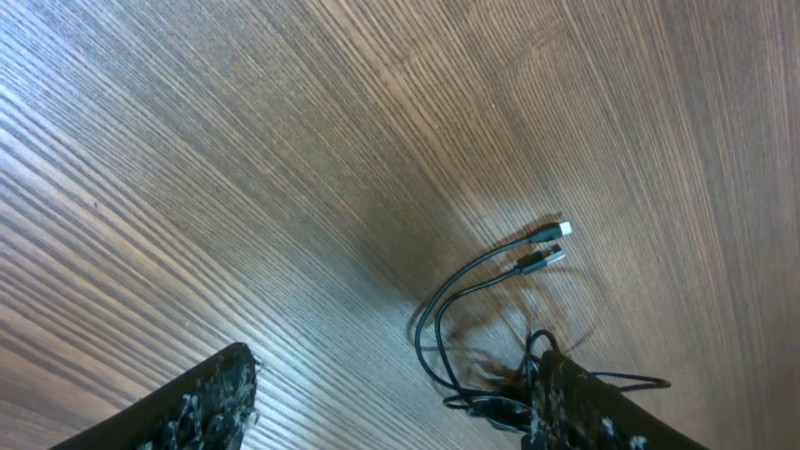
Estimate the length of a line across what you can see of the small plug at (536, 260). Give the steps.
Physical span ≈ 3.3 cm
Edges: (518, 269), (561, 250)
Apparent span = √((561 − 518)² + (269 − 250)²) = 47 px
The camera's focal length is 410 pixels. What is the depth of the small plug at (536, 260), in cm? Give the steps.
Distance = focal length × physical span / apparent span = 410 × 3.3 / 47 = 28.8 cm
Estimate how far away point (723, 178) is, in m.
0.285
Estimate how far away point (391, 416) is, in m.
0.314
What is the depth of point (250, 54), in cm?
17.9
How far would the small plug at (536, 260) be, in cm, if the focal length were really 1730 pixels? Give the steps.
Distance = focal length × physical span / apparent span = 1730 × 3.3 / 47 = 121.5 cm
